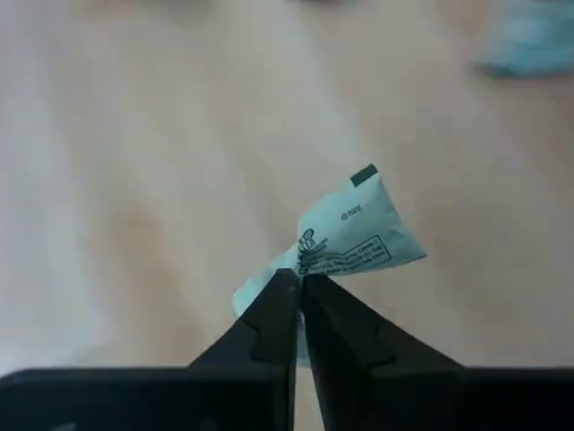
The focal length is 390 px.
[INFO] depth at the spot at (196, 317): 16.0 cm
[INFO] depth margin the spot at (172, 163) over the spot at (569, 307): 4.0 cm
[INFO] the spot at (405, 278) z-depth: 14.0 cm
